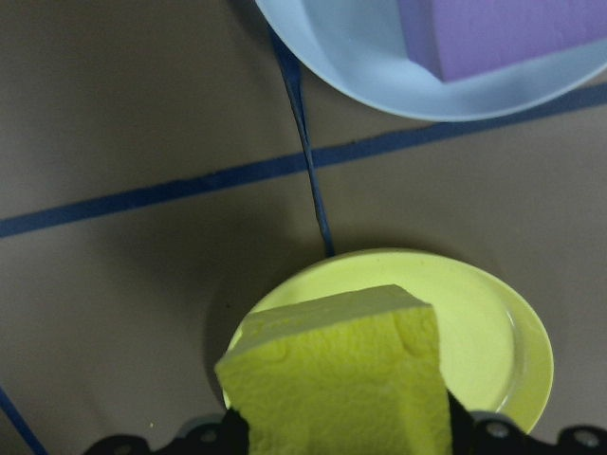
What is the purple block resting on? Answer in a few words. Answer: A pale blue plate
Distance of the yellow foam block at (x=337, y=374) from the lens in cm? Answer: Roughly 12.5 centimeters
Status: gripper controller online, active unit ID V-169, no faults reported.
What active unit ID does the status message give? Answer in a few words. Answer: V-169
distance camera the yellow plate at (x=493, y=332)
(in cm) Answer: Roughly 26.5 centimeters
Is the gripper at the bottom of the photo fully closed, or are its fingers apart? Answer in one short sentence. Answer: The gripper's fingers are apart, with a block between them.
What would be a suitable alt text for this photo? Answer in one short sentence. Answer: A robot gripper holds a yellow block over a yellow plate, with a purple block on a pale blue plate nearby.
